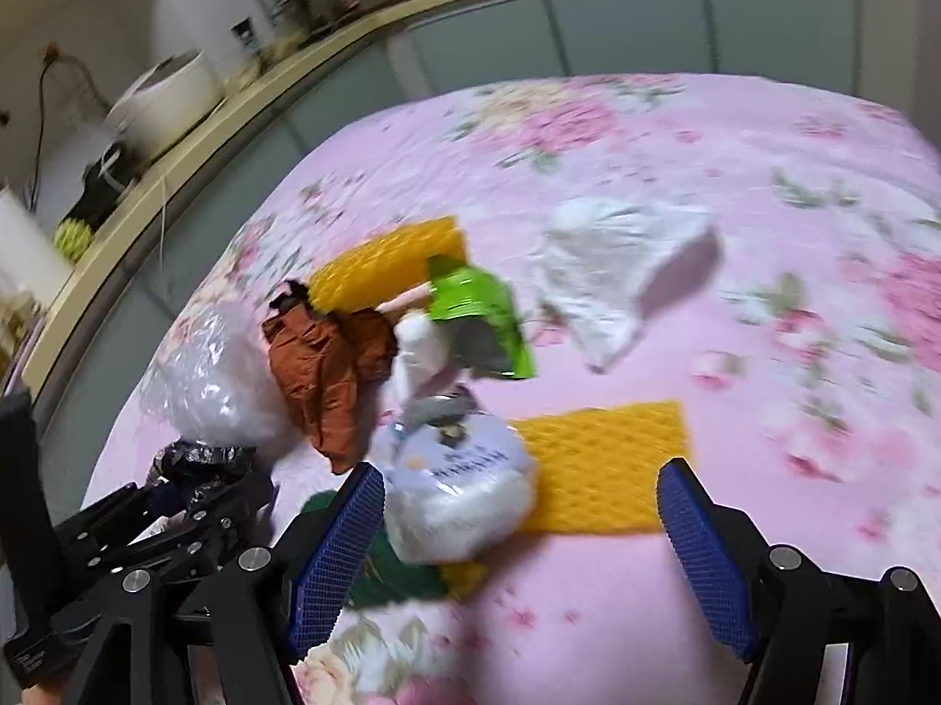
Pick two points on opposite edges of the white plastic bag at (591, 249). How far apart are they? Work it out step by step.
Physical span ≈ 5.4 cm
Endpoints: (549, 219), (646, 287)
Apparent span = √((646 - 549)² + (287 - 219)²) = 118 px
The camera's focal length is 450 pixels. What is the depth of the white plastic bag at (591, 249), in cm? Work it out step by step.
Distance = focal length × physical span / apparent span = 450 × 5.4 / 118 = 20.6 cm
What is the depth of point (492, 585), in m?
0.155
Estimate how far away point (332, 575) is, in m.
0.081
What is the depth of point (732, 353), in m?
0.181
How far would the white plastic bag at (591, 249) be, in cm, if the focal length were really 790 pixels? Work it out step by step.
Distance = focal length × physical span / apparent span = 790 × 5.4 / 118 = 36.2 cm
